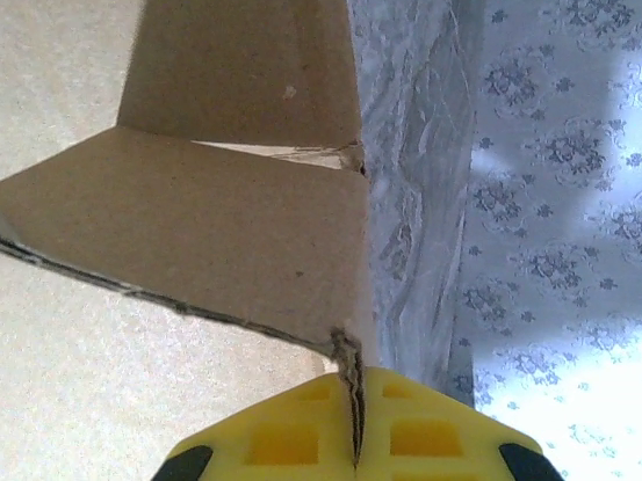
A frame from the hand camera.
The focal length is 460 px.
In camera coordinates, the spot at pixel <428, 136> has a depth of 14.8 inches.
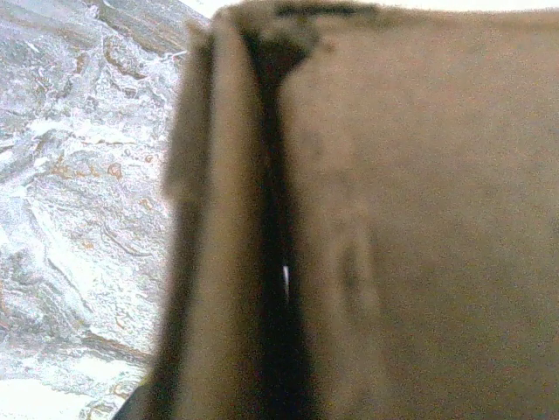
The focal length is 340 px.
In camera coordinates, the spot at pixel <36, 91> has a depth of 12.4 inches.
